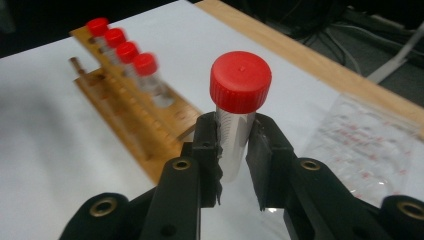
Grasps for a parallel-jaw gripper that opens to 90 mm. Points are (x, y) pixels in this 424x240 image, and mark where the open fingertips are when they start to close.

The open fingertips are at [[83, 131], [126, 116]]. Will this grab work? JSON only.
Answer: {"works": false, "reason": "slips"}

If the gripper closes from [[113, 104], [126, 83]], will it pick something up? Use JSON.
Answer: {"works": false, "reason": "misses"}

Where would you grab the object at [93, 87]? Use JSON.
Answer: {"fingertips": [[92, 100], [97, 80]]}

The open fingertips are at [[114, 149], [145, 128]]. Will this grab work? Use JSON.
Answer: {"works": true}

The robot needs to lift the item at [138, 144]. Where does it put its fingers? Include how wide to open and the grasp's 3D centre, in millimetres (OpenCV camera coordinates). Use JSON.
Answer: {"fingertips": [[123, 154], [145, 138]], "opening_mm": 32, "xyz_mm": [-90, 30, 256]}

